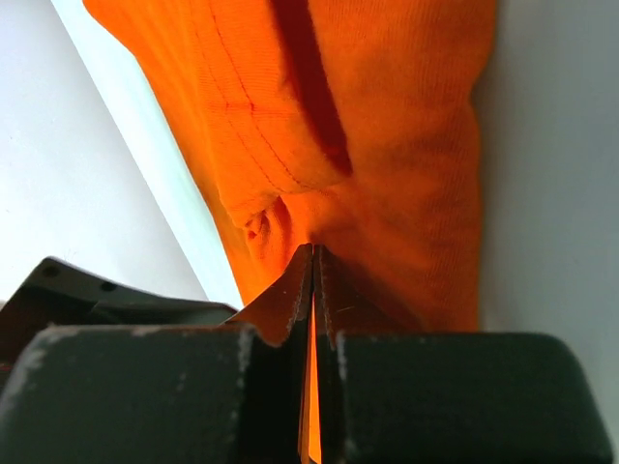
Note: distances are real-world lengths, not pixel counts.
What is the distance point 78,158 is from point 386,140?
0.703m

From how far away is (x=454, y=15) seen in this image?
6.6 cm

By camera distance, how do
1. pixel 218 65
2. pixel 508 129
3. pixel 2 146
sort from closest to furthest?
pixel 508 129 < pixel 218 65 < pixel 2 146

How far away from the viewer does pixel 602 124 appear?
0.212 feet

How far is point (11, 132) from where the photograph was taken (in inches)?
23.29

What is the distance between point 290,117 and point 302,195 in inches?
1.40

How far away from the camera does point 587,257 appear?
7.6 centimetres

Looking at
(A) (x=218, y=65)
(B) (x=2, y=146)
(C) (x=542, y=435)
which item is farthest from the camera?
(B) (x=2, y=146)

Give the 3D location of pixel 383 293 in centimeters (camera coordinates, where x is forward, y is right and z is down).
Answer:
(12.1, 2.5, 1.9)

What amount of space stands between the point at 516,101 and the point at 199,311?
0.693 feet

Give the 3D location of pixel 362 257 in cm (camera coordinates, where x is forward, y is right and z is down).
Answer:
(12.3, 1.8, 0.8)

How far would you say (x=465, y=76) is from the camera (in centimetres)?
7.3

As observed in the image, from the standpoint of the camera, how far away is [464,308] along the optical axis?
0.338ft

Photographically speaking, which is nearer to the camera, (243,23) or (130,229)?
(243,23)

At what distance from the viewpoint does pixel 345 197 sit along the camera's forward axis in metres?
0.116

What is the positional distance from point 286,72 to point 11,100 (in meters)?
0.701

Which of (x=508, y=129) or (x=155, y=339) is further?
(x=508, y=129)

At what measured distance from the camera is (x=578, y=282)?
80 mm

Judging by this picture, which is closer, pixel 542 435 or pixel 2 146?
pixel 542 435

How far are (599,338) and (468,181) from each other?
4.6 cm

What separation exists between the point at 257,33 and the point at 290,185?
0.046 m

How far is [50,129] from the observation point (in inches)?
24.30

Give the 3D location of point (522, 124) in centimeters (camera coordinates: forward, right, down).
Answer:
(7.5, 4.5, -2.3)
